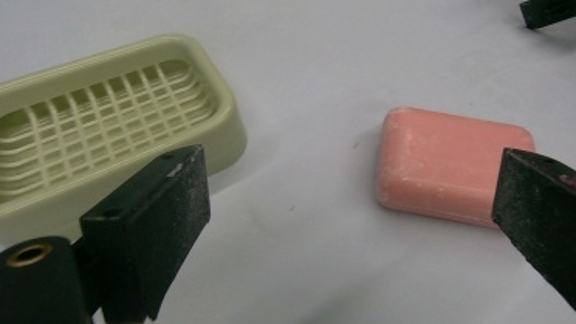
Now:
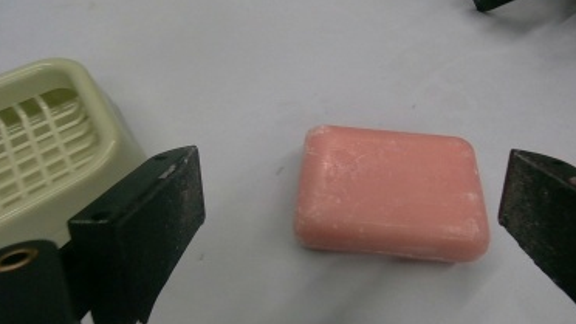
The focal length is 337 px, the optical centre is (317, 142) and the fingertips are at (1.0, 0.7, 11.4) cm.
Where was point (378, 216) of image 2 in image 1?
[455, 179]
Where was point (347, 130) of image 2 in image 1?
[425, 112]
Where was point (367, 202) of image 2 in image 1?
[446, 168]
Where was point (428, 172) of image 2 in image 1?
[495, 150]
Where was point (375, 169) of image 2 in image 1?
[451, 144]
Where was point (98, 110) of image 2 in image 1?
[215, 79]
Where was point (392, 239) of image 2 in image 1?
[466, 200]
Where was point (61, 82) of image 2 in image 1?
[178, 54]
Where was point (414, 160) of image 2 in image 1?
[483, 140]
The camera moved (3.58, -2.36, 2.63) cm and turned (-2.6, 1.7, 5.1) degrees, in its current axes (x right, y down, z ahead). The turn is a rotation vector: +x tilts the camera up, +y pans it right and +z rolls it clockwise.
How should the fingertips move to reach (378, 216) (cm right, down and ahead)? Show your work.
In image 1: (455, 179)
Lens distortion: small
Corrected for the turn = (455, 179) rotated by (2.6, -1.7, -5.1) degrees = (445, 151)
Parallax in x = 445 - 378 = 67 px
Pixels from centre = 445 - 317 = 128 px
Depth = (focal length * move right - pixels from centre * move ahead) / parallax = (337 * 3.58 - 128 * 2.63) / 67 = (1206.46 - 336.64) / 67 = 869.82 / 67 = 13.0 cm
Right of the camera = (x - centre x) * depth / focal length = (378 - 317) * 13.0 / 337 = 2.4 cm
Down from the camera = (y - centre y) * depth / focal length = (216 - 142) * 13.0 / 337 = 2.9 cm
Offset = (right, down, depth) - fingertips = (2.4, 2.9, 13.0) - (1.0, 0.7, 11.4) = (1.4, 2.2, 1.6) cm
Is that point where the fingertips would close? no
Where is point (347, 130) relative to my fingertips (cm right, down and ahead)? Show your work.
In image 1: (425, 112)
Lens distortion: small
Corrected for the turn = (425, 112) rotated by (2.6, -1.7, -5.1) degrees = (411, 88)
Parallax in x = 411 - 347 = 64 px
Pixels from centre = 411 - 317 = 94 px
Depth = (focal length * move right - pixels from centre * move ahead) / parallax = (337 * 3.58 - 94 * 2.63) / 64 = (1206.46 - 247.22) / 64 = 959.24 / 64 = 15.0 cm
Right of the camera = (x - centre x) * depth / focal length = (347 - 317) * 15.0 / 337 = 1.3 cm
Down from the camera = (y - centre y) * depth / focal length = (130 - 142) * 15.0 / 337 = -0.5 cm
Offset = (right, down, depth) - fingertips = (1.3, -0.5, 15.0) - (1.0, 0.7, 11.4) = (0.3, -1.2, 3.6) cm
Is that point where the fingertips would close? no
